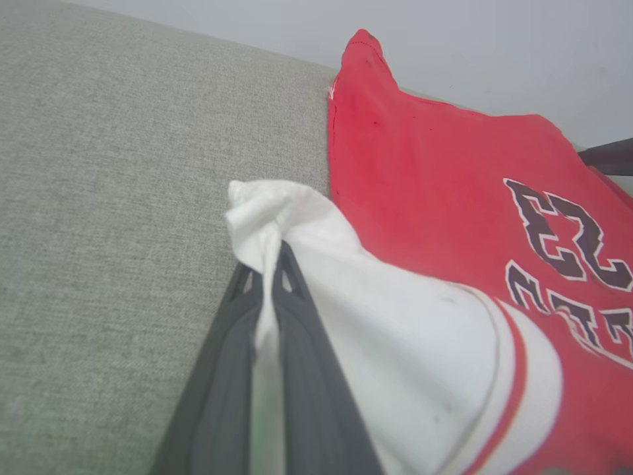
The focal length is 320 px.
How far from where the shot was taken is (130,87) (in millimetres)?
193

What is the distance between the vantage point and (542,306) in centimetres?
18.6

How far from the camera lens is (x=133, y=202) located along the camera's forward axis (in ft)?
0.458

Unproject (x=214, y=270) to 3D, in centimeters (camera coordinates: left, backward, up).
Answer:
(4.3, -13.3, -1.4)

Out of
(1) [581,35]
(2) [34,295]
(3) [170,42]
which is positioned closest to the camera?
(2) [34,295]

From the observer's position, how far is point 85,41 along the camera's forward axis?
0.216 meters

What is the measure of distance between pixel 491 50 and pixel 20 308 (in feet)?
2.117

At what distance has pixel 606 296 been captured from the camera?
21.2 cm

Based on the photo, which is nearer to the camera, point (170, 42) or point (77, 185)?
point (77, 185)

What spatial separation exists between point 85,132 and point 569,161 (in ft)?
1.308

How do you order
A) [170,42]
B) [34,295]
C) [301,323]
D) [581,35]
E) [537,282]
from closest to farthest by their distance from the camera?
1. [301,323]
2. [34,295]
3. [537,282]
4. [170,42]
5. [581,35]

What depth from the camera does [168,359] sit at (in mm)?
109

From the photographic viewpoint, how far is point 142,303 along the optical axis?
116mm

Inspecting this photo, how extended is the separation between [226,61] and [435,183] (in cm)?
19.7

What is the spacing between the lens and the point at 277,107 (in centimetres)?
23.4

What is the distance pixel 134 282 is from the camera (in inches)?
4.69

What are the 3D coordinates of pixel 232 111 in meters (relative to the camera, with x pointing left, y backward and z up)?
(0.057, -0.211, 0.085)

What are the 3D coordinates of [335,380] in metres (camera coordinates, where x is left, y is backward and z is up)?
(-0.003, -0.064, -0.028)

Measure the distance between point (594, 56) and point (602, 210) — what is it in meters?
0.430

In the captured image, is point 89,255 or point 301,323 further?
point 89,255

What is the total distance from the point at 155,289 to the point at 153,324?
1.4cm

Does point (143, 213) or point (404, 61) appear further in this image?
point (404, 61)
